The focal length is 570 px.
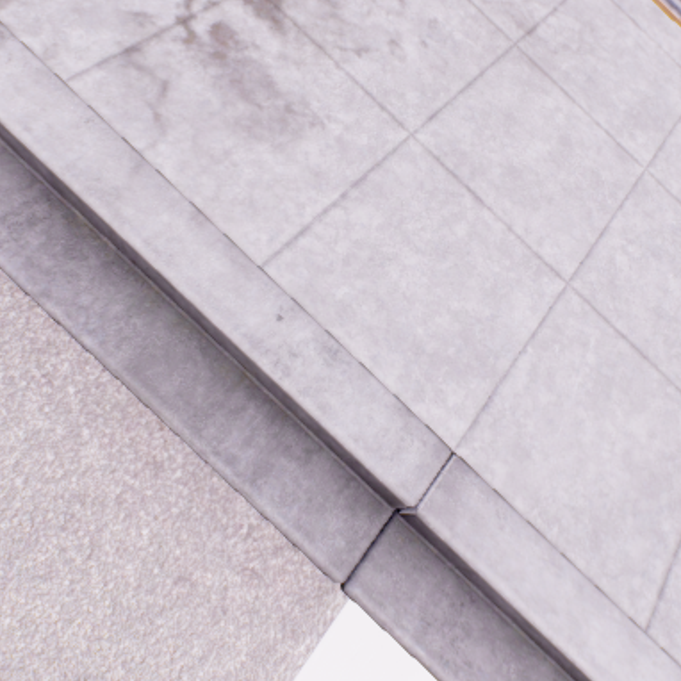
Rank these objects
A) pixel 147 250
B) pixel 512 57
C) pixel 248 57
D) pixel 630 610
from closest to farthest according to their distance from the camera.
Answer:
pixel 147 250
pixel 630 610
pixel 248 57
pixel 512 57

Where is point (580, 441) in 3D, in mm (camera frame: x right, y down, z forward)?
(1250, 511, 2933)

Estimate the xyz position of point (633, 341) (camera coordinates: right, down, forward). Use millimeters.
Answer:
(1721, -2, 3223)

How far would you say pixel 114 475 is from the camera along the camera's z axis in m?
2.54

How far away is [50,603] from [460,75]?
3.40 metres

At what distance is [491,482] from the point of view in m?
2.73

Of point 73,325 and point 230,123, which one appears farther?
point 230,123

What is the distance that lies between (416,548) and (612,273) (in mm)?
1964

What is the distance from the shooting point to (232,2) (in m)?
3.05

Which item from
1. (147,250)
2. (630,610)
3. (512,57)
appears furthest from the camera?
(512,57)

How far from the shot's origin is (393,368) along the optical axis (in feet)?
8.99

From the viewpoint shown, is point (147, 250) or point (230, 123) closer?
point (147, 250)

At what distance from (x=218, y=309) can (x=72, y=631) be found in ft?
4.36

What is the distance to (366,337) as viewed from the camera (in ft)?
9.00

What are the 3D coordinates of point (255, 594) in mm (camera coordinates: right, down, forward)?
(-343, 1056, 2576)

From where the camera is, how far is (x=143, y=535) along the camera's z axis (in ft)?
8.25

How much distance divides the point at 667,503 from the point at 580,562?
657 mm

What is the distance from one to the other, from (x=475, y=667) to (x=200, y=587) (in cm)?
127

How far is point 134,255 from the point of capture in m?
2.62

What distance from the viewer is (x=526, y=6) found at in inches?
150

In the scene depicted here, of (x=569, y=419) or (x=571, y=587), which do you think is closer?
(x=571, y=587)

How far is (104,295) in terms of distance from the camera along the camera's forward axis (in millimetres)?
2646

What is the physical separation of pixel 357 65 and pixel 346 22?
32 centimetres
